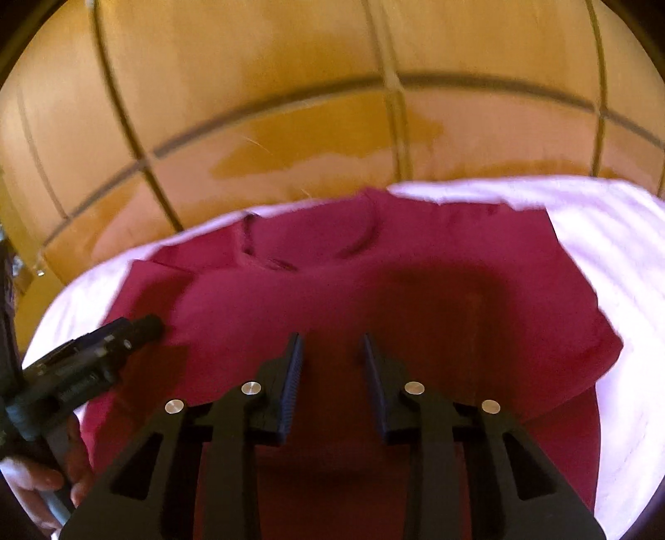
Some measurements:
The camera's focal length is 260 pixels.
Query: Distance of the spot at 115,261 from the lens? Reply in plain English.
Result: It's 0.352 m away.
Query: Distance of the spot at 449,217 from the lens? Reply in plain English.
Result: It's 0.187 m away.
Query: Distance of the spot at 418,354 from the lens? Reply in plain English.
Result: It's 0.118 m away.
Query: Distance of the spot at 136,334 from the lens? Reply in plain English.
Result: It's 0.148 m away.
